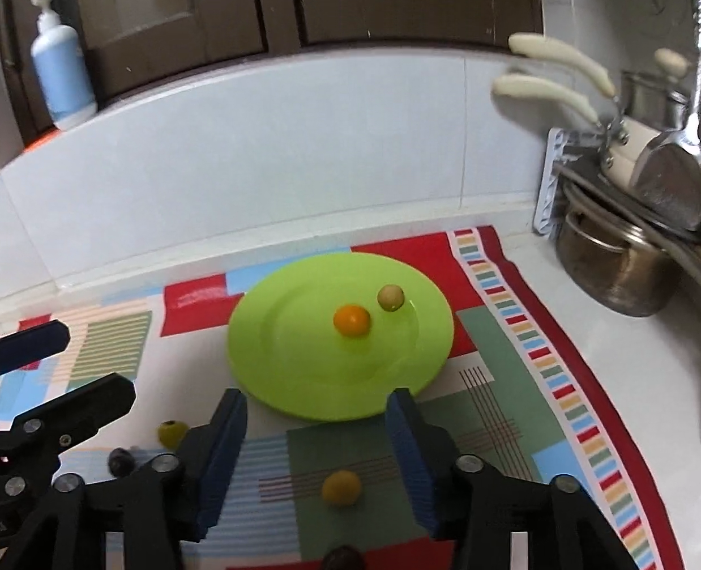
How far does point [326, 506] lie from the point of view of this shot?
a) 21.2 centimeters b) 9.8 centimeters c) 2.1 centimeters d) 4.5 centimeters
a

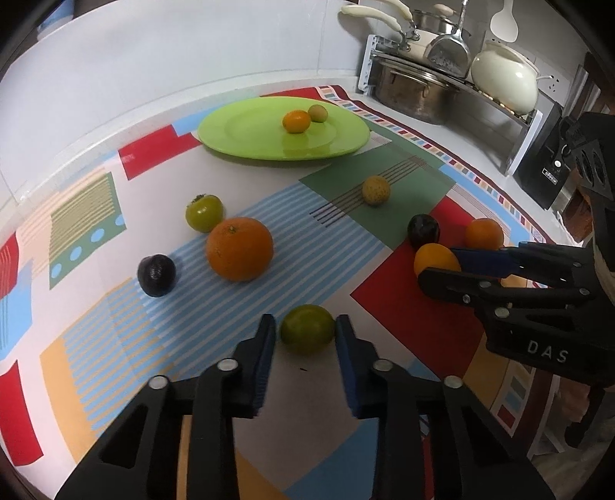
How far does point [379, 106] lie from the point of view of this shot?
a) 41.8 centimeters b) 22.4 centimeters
a

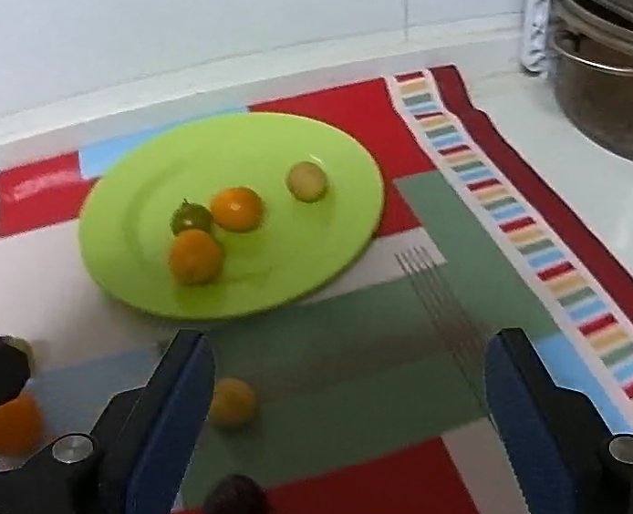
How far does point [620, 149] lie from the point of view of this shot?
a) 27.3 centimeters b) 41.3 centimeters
b

